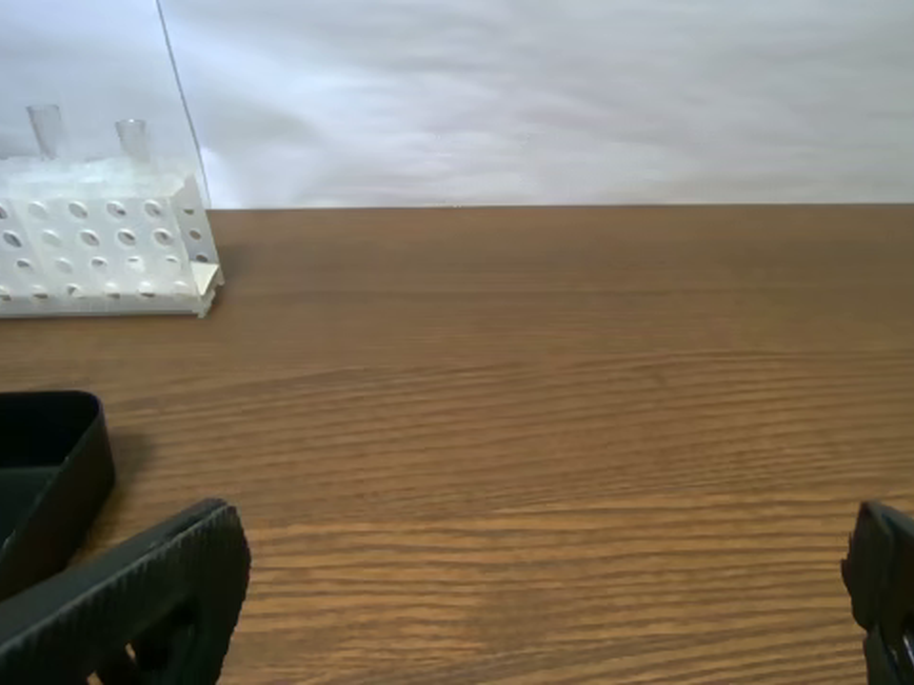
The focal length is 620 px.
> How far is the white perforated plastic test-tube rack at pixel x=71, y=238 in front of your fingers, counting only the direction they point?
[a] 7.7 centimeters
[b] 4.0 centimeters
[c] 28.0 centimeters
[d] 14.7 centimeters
c
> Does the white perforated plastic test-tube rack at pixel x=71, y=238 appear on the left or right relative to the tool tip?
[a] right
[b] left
b
